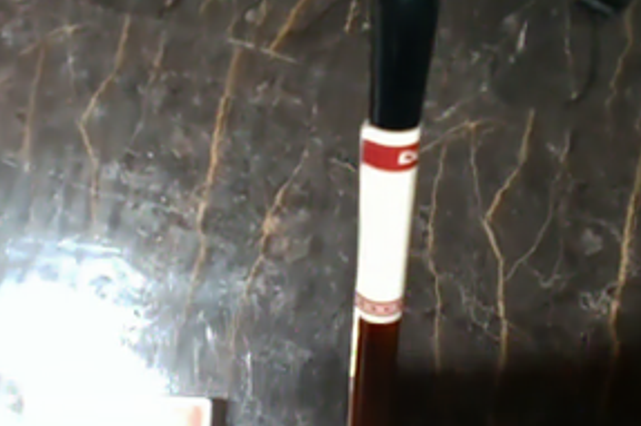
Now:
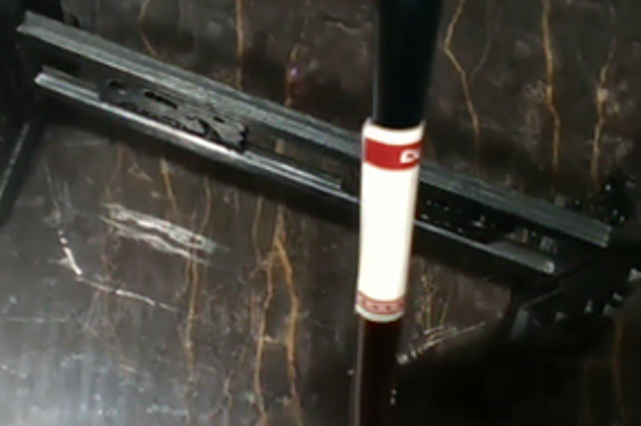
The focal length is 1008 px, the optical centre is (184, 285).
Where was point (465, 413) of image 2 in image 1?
[570, 3]
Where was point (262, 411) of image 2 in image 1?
out of view
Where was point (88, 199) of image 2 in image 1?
out of view
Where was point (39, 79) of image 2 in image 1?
out of view
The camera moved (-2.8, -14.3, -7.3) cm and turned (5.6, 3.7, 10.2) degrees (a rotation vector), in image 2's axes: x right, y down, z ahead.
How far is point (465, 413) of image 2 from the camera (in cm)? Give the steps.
Match in image 1: (570, 3)
Lens distortion: small
Without the rotation = (570, 3) rotated by (-5.6, -3.7, -10.2) degrees = (444, 56)
Disparity in y = 56 − 413 = -357 px
Pixels from centre = 56 − 285 = -229 px
Depth = (focal length × move down − pixels from centre × move ahead) ÷ disparity = (1008 × (-14.3) − (-229) × (-7.3)) ÷ (-357) = (-14414.4 − 1671.7) ÷ (-357) = -16086.1 ÷ (-357) = 45.1 cm
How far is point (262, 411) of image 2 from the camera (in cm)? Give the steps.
Match in image 1: out of view, so can't triangulate
Estimated depth ≈ 45.1 cm
